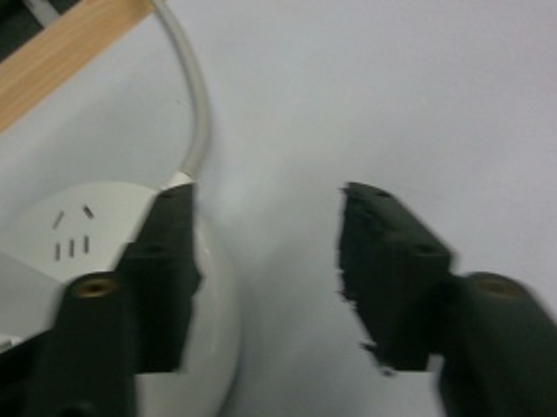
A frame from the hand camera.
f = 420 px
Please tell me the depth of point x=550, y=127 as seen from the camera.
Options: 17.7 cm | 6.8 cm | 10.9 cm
17.7 cm
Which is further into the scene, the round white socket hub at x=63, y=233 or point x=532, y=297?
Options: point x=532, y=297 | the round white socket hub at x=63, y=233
the round white socket hub at x=63, y=233
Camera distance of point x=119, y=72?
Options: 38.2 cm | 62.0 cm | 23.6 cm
23.6 cm
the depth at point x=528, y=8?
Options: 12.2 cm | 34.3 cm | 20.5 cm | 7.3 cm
20.5 cm
